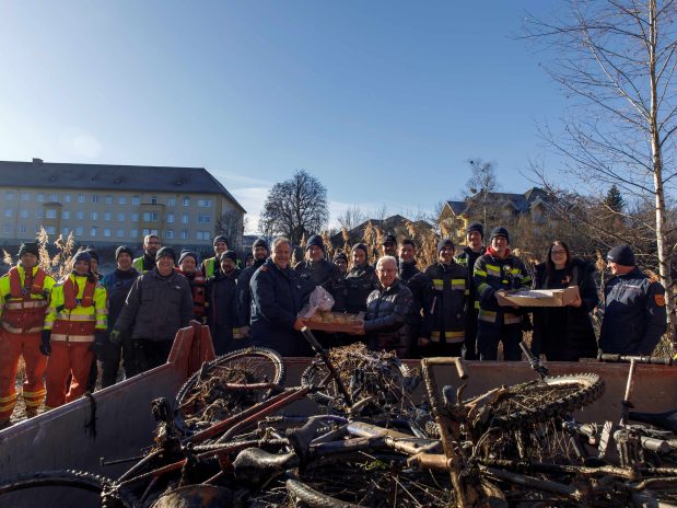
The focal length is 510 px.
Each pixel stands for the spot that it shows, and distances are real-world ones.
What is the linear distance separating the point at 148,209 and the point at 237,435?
6660 centimetres

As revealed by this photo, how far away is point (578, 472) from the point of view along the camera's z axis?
1889mm

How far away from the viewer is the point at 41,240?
8.99 meters

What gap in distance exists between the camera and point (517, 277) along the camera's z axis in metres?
5.66

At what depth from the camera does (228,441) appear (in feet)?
8.75

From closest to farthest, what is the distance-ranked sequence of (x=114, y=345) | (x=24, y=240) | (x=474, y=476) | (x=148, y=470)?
(x=474, y=476) < (x=148, y=470) < (x=114, y=345) < (x=24, y=240)

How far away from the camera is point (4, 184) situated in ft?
208

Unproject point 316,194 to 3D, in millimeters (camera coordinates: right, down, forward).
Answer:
(-2088, -5647, 48155)

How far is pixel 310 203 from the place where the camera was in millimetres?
47798

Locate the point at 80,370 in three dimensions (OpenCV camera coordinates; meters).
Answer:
(-3.03, 1.36, 5.90)

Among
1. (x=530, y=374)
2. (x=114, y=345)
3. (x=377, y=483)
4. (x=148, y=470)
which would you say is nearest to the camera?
(x=377, y=483)

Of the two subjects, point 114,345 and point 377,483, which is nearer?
point 377,483

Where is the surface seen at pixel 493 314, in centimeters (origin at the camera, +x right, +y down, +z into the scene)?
(167, 65, 551)

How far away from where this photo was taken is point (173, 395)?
405cm

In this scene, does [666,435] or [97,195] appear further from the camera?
[97,195]

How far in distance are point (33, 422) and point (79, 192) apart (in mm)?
70168

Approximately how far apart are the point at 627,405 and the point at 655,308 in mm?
2214

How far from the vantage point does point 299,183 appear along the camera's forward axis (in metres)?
48.0

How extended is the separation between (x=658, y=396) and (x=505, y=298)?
1538 millimetres

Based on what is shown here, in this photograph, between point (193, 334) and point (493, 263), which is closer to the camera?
point (193, 334)

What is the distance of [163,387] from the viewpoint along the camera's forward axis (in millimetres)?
3953

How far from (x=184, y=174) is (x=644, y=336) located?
220 ft

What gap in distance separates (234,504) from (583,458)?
5.50 ft
